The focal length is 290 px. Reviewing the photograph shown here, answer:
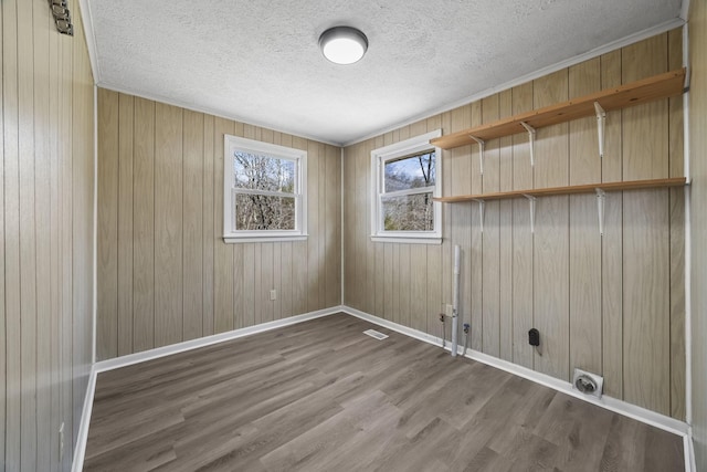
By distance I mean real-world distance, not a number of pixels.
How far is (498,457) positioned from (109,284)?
10.3 ft

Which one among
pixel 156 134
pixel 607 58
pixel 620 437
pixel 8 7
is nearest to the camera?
pixel 8 7

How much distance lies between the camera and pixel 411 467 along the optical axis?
58.6 inches

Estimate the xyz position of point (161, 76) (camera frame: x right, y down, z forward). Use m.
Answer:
(-1.59, -1.32, 2.38)

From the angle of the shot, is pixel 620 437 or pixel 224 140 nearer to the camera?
pixel 620 437

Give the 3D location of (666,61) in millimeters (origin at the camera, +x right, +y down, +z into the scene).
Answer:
(1944, -1083, 1782)

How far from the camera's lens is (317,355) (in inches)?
109

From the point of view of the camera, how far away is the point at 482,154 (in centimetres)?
264

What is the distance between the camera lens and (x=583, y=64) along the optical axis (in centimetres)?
209

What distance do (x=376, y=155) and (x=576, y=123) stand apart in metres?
2.10

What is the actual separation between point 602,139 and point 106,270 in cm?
400

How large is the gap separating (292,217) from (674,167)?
135 inches

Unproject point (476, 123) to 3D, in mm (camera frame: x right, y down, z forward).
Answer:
(1148, -1051, 2678)

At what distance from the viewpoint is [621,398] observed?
1.92 m

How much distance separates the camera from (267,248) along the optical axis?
3484 mm

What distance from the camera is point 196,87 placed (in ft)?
8.39

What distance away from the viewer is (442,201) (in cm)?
288

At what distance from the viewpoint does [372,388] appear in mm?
2209

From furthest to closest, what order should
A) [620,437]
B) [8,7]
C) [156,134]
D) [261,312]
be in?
1. [261,312]
2. [156,134]
3. [620,437]
4. [8,7]

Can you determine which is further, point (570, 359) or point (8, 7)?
point (570, 359)

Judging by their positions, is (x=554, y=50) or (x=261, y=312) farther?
(x=261, y=312)

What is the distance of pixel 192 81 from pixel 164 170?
89 cm

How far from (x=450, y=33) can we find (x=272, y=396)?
110 inches
